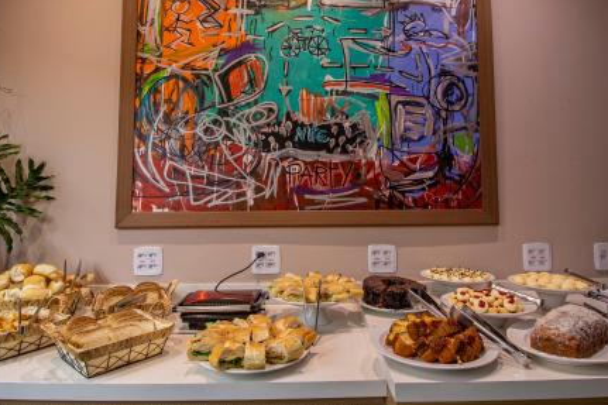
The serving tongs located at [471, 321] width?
About 0.05 metres
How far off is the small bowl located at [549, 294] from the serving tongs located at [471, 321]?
About 0.44 metres
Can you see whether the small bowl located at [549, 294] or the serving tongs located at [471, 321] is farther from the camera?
The small bowl
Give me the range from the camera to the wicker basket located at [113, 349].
About 1.15 metres
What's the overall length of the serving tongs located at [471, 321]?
About 0.39 metres
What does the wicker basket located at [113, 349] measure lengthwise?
About 0.28 metres
